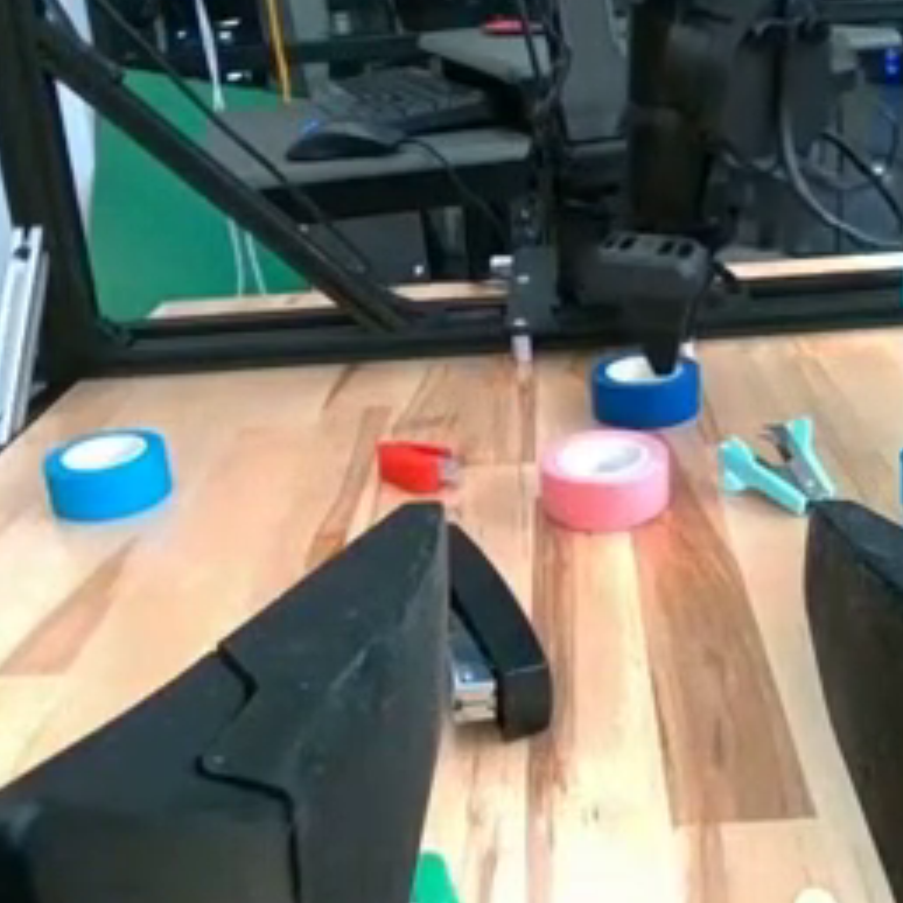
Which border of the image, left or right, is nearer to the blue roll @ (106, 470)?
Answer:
Left.
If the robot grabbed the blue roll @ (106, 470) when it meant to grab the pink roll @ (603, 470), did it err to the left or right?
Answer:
Left.
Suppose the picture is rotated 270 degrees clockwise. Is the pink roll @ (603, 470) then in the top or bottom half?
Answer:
Top.
